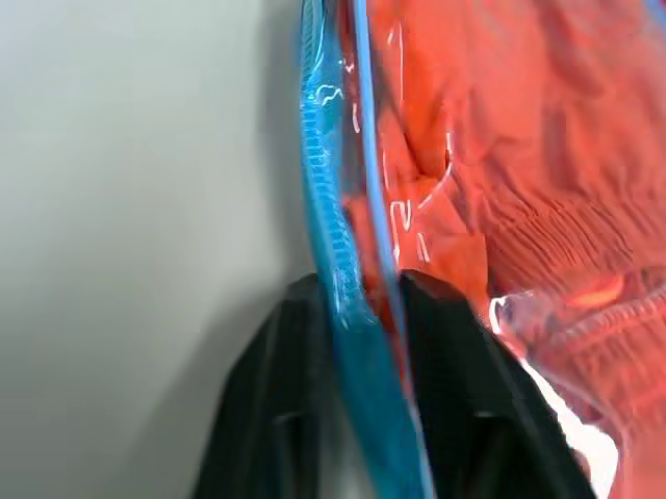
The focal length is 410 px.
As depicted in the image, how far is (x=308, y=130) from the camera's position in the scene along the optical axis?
0.100 m

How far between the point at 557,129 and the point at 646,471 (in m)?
0.099

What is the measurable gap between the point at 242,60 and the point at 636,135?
133mm

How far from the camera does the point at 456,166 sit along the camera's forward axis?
116mm

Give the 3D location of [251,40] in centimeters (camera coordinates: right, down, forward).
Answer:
(-2.4, -6.6, 12.8)

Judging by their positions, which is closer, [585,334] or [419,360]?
[419,360]

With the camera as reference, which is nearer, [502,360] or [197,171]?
[502,360]

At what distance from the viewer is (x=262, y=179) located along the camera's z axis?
4.50 inches

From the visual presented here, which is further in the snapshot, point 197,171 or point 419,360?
point 197,171

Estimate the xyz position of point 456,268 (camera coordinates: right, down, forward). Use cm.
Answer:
(3.4, 0.5, 10.8)

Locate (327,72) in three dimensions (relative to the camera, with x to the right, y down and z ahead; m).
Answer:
(0.000, -0.046, 0.106)

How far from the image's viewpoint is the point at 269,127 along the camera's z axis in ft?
0.391

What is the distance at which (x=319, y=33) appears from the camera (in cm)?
10.8

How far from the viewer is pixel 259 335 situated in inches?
2.86

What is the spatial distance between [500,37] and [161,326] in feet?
0.449

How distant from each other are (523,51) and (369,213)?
90 mm

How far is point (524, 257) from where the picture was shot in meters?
0.113

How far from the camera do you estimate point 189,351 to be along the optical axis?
0.313 ft

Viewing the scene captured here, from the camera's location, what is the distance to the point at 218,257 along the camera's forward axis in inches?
4.11

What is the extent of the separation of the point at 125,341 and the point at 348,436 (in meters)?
0.055
